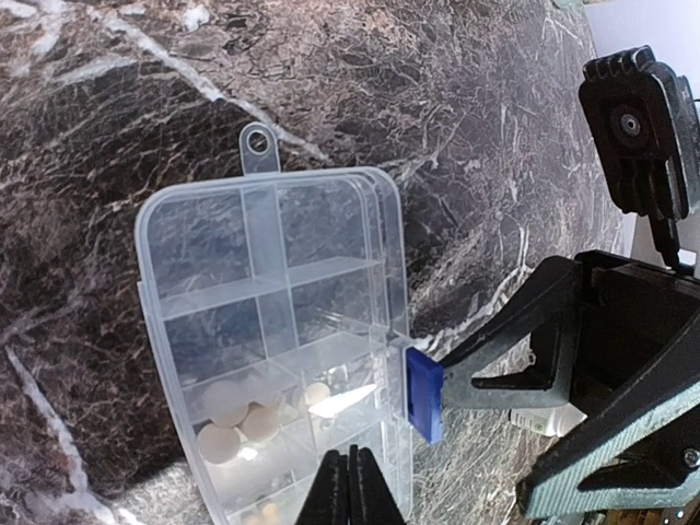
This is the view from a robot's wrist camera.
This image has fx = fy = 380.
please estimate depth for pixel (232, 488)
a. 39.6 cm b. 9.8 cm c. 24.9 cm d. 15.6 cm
b

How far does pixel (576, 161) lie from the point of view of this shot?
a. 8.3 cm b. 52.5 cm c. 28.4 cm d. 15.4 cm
c

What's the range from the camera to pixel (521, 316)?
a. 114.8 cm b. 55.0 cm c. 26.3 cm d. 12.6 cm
d

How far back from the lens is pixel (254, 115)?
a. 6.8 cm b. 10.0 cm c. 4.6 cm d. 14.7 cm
b

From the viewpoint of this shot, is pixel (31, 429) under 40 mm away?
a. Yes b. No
b

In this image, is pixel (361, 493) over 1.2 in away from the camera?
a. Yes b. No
a

